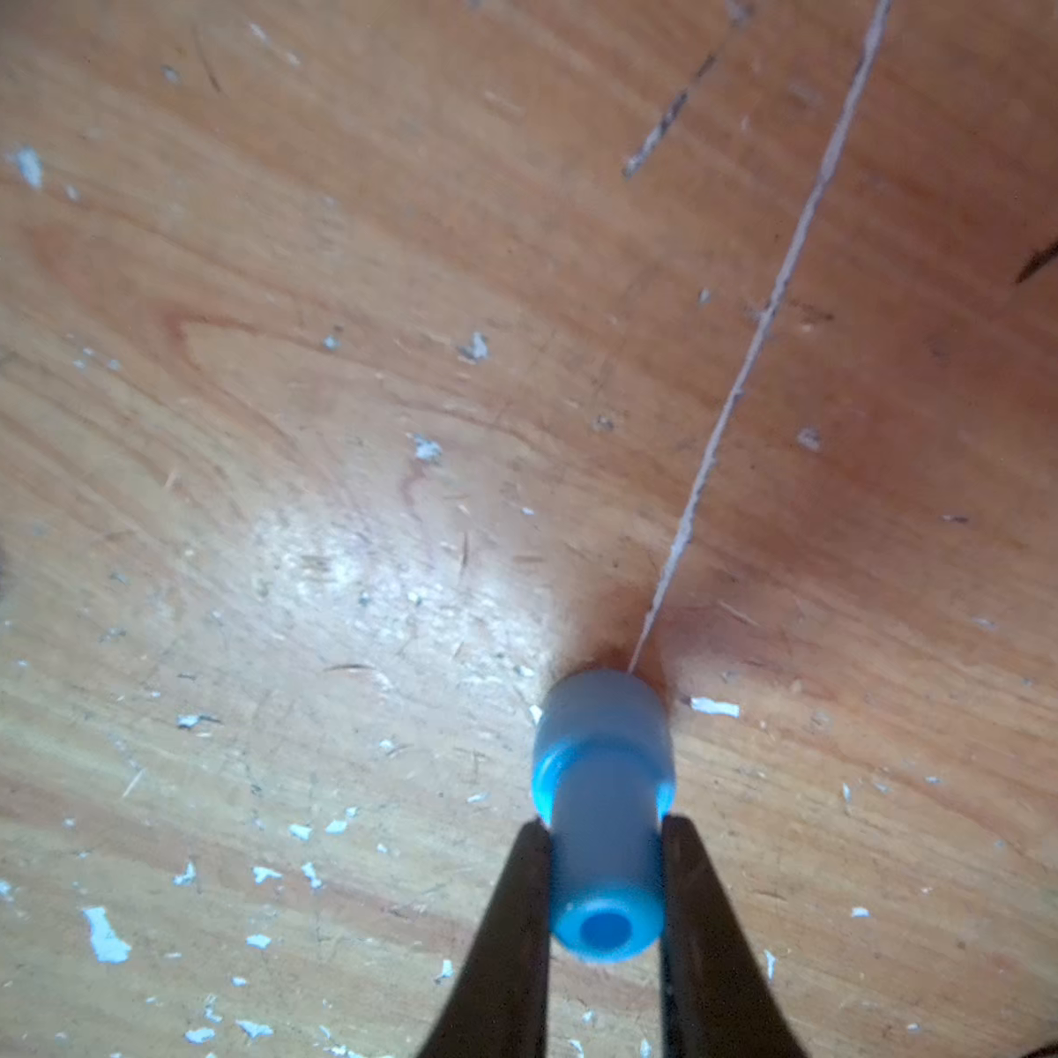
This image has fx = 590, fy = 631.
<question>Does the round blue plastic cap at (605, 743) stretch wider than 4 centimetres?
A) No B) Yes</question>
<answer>A)</answer>
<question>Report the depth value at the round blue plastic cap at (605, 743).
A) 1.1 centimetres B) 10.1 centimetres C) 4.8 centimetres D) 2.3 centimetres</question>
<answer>B)</answer>
